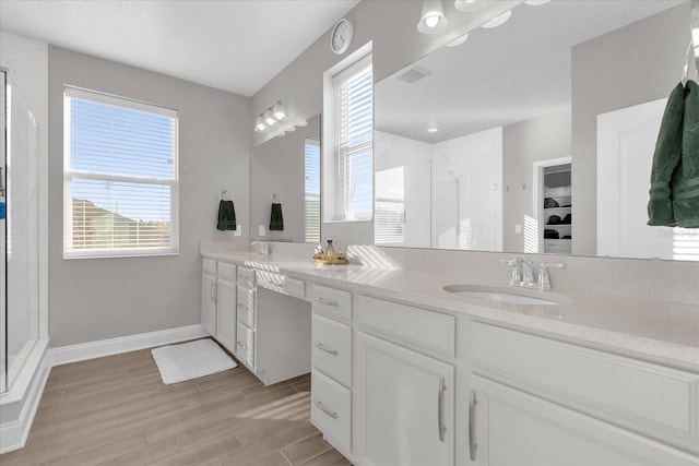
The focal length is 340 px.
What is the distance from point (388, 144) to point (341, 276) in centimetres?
93

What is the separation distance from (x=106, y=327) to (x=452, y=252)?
10.3ft

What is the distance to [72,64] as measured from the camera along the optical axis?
9.43 ft

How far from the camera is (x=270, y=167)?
3.46 m

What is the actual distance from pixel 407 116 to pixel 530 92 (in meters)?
0.70

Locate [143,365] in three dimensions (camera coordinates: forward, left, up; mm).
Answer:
(2807, 1712, -1099)

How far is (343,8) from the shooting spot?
237cm

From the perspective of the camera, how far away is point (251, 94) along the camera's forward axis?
149 inches

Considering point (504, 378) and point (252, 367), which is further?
point (252, 367)

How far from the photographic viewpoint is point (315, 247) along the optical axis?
2.78m

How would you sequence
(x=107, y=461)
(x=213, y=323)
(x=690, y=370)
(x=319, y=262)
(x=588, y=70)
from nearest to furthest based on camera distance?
(x=690, y=370) → (x=588, y=70) → (x=107, y=461) → (x=319, y=262) → (x=213, y=323)

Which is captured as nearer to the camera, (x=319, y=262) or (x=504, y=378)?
(x=504, y=378)

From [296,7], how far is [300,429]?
8.87 feet

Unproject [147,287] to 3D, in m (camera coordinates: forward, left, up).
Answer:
(3.26, 1.95, -0.53)

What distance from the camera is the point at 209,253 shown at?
336 centimetres

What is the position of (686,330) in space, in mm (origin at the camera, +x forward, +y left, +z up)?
(772, -771, -222)

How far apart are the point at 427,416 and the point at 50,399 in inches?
99.0

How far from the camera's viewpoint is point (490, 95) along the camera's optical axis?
63.1 inches

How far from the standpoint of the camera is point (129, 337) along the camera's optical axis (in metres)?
3.15

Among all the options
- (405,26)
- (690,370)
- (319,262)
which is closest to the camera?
(690,370)

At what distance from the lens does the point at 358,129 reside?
2457mm

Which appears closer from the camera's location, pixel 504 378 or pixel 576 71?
pixel 504 378

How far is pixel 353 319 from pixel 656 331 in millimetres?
1009
